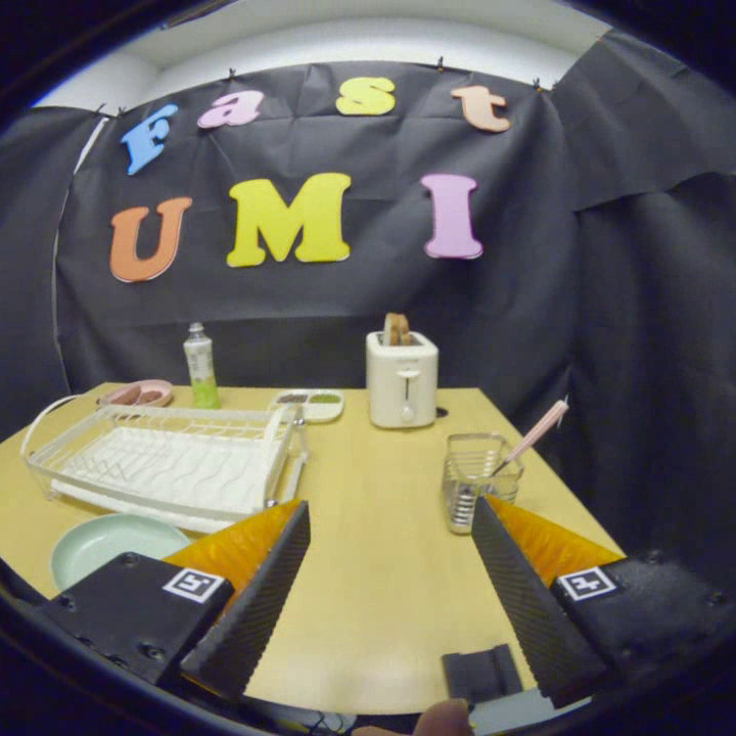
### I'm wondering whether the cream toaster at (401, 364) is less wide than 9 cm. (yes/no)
No.

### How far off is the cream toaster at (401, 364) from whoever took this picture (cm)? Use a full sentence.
The cream toaster at (401, 364) sits 57.4 cm from the camera.

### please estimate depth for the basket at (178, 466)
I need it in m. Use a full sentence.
In camera coordinates, the basket at (178, 466) has a depth of 0.409 m.

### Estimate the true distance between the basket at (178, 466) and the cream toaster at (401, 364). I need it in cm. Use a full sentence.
The actual distance between the basket at (178, 466) and the cream toaster at (401, 364) is close to 42.4 cm.

